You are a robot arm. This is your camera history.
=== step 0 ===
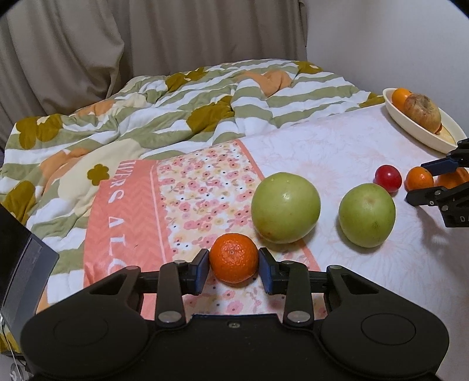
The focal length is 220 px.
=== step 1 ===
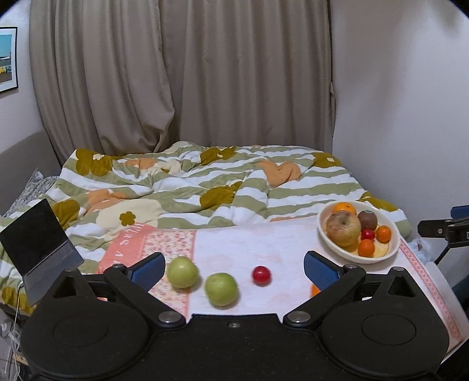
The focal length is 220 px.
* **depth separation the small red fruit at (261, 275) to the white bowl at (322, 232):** 5.7 cm
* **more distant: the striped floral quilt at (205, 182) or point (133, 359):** the striped floral quilt at (205, 182)
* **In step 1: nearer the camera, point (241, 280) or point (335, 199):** point (241, 280)
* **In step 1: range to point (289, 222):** 49.1 cm
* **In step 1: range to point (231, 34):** 108.6 cm
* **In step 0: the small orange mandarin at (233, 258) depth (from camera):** 13.9 cm
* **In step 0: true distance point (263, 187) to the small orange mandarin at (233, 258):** 5.6 cm
